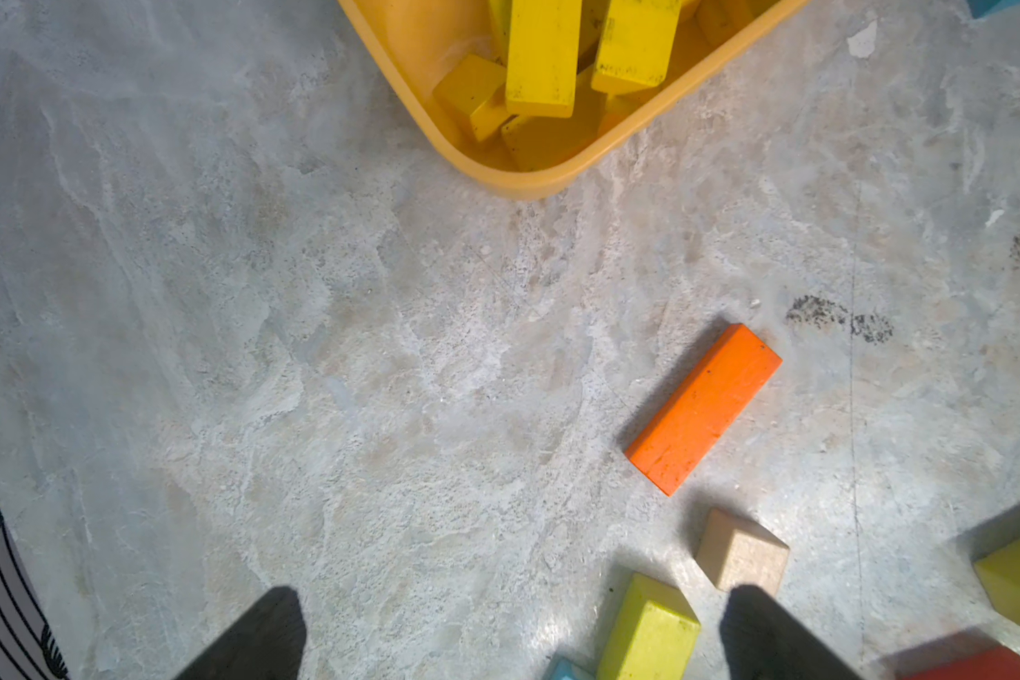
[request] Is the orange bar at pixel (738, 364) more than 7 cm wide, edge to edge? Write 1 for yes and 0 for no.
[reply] 0
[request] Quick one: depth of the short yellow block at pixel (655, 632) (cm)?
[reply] 22.4 cm
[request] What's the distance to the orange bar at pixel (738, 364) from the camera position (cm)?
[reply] 23.7 cm
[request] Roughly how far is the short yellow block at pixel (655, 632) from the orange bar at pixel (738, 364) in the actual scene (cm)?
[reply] 12.9 cm
